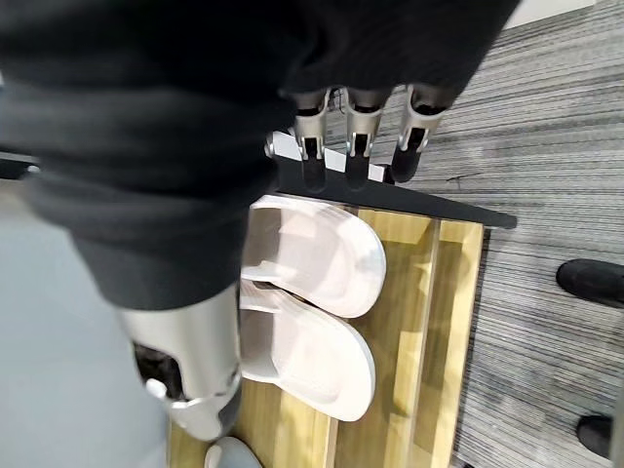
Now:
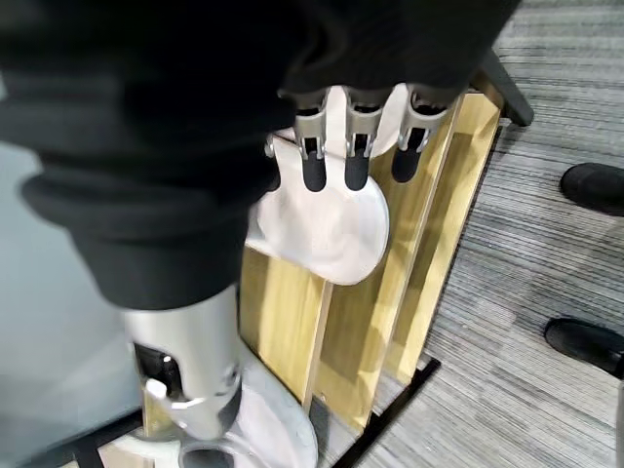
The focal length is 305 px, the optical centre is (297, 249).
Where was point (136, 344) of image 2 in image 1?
on the gripper
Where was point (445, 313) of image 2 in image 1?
[471, 411]
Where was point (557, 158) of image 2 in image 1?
[548, 255]
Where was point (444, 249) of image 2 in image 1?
[457, 341]
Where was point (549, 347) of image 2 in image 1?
[584, 448]
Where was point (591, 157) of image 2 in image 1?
[579, 253]
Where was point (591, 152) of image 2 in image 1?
[578, 249]
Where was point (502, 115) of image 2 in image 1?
[485, 225]
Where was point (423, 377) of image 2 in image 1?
out of view
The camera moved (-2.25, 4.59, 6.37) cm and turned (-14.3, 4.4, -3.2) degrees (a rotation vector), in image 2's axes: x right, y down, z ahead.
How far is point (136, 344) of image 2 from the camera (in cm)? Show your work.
Match in image 1: it moves with the camera, so can't triangulate
Estimated depth: about 7.2 cm
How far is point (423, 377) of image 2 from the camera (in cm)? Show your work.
Match in image 1: out of view, so can't triangulate
Estimated depth: about 63.1 cm
